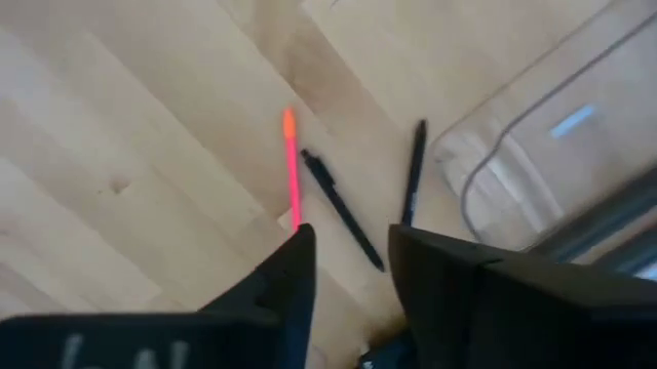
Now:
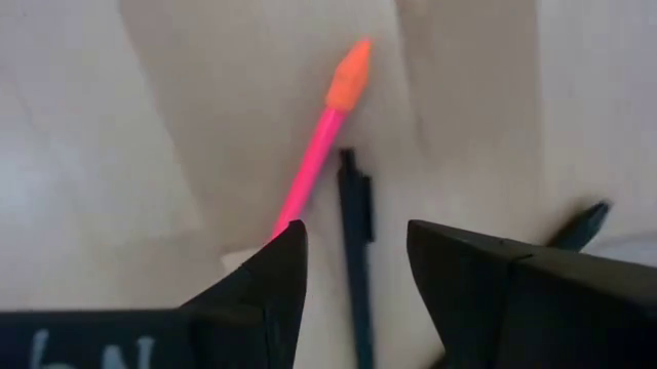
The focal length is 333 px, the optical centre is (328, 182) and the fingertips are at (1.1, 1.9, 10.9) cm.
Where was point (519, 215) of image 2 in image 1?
[388, 143]
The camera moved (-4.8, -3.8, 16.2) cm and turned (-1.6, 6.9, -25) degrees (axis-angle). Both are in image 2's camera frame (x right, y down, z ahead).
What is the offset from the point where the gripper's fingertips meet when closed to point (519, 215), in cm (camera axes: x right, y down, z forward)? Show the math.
Same point in image 1: (388, 143)
Lens distortion: small
With the camera's turn undone = (388, 143) rotated by (1.6, -6.9, 25) degrees = (361, 155)
Parallax in x = 361 − 519 = -158 px
Pixels from centre = 361 − 328 = 33 px
Depth = (focal length × move right − pixels from centre × move ahead) / parallax = (333 × (-4.8) − 33 × 16.2) / (-158) = (-1598.4 − 534.6) / (-158) = -2133 / (-158) = 13.5 cm
Right of the camera = (x − centre x) × depth / focal length = (519 − 328) × 13.5 / 333 = 7.7 cm
Down from the camera = (y − centre y) × depth / focal length = (215 − 182) × 13.5 / 333 = 1.3 cm
From the fingertips = (right, down, depth) − fingertips = (7.7, 1.3, 13.5) − (1.1, 1.9, 10.9) = (6.6, -0.6, 2.6) cm
Would closing now pinch that exact spot? no
